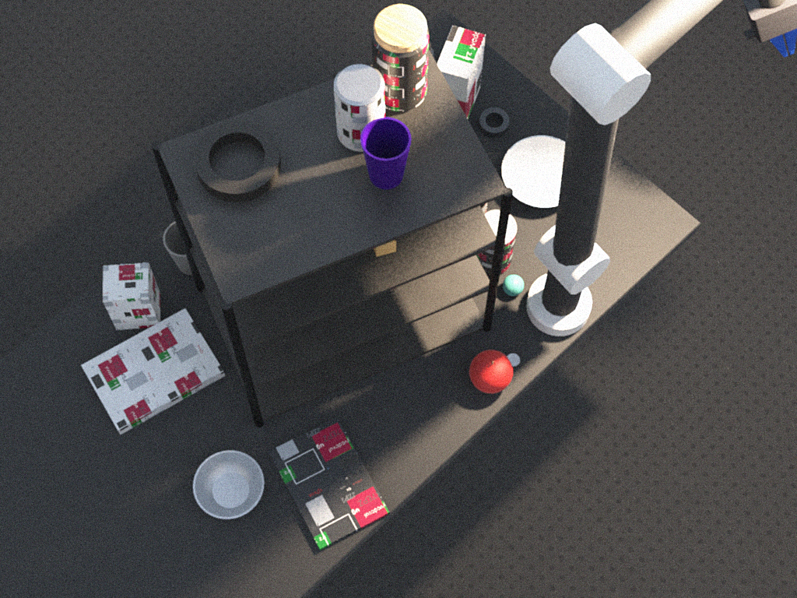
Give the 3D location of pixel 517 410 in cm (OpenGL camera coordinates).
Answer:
(27.0, -25.3, -300.4)

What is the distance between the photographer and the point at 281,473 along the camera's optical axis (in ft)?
6.901

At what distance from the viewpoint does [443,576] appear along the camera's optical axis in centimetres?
284.6

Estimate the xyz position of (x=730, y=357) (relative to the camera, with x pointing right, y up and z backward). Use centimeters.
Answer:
(76.5, -13.5, -305.9)

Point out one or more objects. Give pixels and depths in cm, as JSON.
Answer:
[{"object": "book", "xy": [328, 483], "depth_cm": 209.6}]

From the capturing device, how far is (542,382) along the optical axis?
3032mm

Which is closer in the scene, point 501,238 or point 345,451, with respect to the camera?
point 501,238

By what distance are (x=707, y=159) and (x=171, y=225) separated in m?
1.589

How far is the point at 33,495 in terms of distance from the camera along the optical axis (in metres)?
2.098

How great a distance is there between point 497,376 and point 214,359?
463 millimetres

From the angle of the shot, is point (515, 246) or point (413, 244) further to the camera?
point (515, 246)

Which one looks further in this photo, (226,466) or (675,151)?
(675,151)

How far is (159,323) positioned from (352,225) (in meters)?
0.554

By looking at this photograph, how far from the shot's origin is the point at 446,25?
2478mm

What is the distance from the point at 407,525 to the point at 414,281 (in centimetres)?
96.6

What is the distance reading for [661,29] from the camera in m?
1.604

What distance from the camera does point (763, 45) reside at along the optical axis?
3423 mm

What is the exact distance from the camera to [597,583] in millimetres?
2840
